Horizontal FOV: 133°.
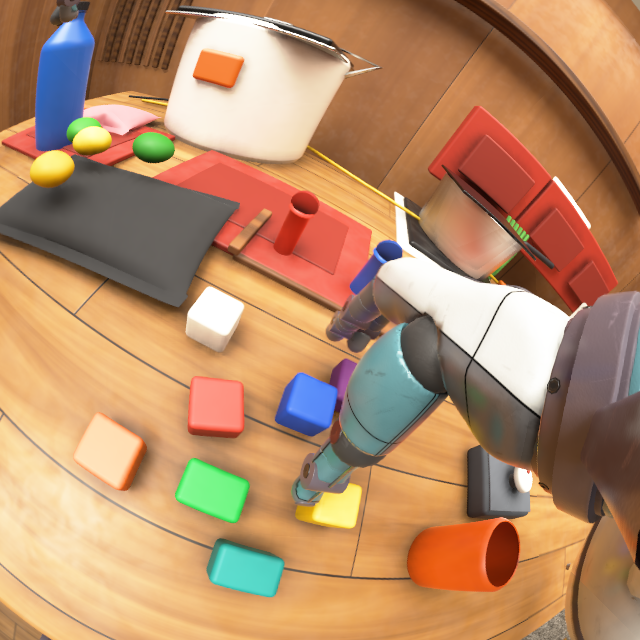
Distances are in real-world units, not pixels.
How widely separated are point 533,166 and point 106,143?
1.096 metres

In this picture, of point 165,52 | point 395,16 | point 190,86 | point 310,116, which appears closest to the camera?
point 190,86

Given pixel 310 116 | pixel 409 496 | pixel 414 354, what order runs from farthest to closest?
pixel 310 116 > pixel 409 496 > pixel 414 354

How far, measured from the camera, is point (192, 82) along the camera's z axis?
0.368 metres

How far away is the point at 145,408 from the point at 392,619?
1.006ft

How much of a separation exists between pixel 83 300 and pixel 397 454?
36.9 centimetres

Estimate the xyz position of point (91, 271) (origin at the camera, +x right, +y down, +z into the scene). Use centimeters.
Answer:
(-24.9, -5.3, 22.6)

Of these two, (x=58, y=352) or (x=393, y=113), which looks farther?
(x=393, y=113)

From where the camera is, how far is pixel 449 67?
0.655 meters

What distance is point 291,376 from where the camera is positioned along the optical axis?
0.274 meters

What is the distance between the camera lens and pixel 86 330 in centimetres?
19.4

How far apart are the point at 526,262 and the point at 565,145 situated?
64.3 cm

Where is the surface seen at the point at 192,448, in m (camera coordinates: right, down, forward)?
(-0.102, 0.103, 0.190)

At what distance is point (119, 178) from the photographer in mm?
265

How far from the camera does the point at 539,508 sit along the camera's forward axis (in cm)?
30.8

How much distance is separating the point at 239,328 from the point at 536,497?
22.71 inches

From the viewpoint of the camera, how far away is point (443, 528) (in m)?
0.202

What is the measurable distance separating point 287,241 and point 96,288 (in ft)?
0.774

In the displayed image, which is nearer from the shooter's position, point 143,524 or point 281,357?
point 143,524

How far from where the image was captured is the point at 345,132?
3.148 ft

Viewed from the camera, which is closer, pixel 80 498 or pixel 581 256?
pixel 80 498

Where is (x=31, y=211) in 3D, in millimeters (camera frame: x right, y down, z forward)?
(-342, -129, 179)

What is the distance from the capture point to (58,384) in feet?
0.508
